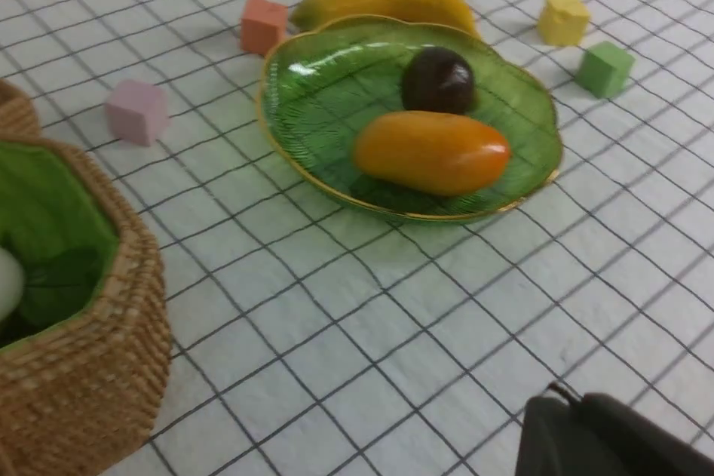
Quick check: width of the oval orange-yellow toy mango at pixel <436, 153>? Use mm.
Roughly 60 mm.

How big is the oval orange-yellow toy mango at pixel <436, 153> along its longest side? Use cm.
Roughly 11.4 cm.

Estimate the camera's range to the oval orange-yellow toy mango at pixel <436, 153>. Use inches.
Roughly 19.7 in.

